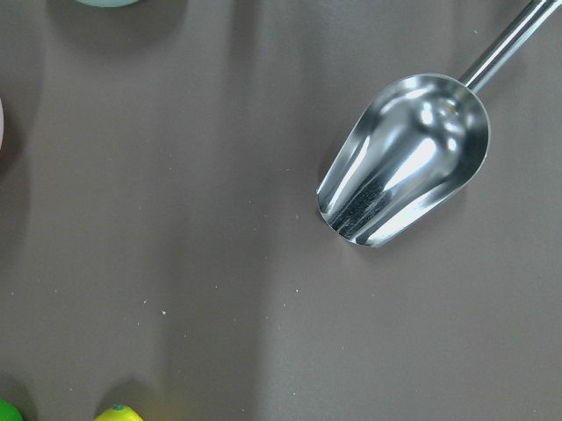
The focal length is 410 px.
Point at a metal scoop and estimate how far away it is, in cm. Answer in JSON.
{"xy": [416, 145], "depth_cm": 31.7}
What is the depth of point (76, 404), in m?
0.35
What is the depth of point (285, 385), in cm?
34.3
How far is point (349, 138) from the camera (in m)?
0.32
